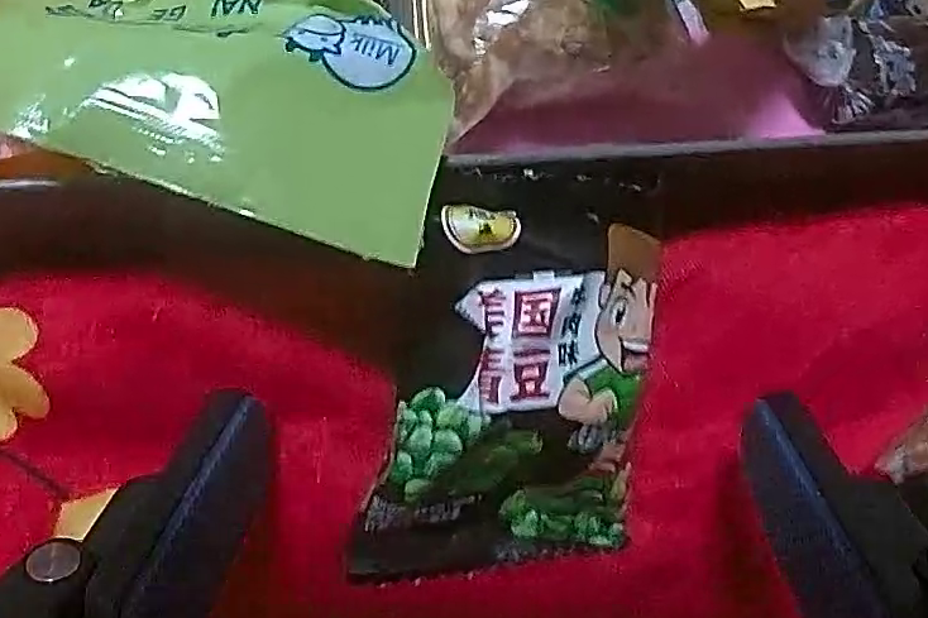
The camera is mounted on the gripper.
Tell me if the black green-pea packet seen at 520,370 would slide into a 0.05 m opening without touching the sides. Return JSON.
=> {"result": true}
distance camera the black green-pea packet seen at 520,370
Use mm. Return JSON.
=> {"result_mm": 108}
